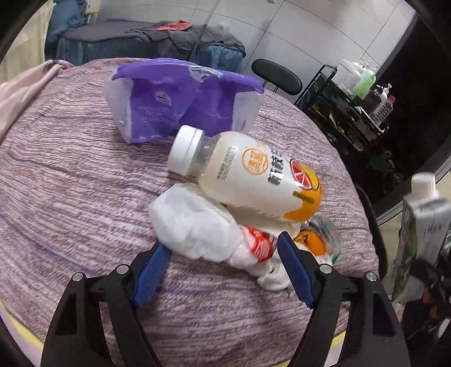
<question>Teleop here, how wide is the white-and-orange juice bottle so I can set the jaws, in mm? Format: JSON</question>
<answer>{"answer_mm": 56}</answer>
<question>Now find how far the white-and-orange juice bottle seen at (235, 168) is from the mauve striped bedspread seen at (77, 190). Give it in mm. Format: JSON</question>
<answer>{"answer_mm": 136}</answer>
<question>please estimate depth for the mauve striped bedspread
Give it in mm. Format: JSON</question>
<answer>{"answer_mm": 109}</answer>
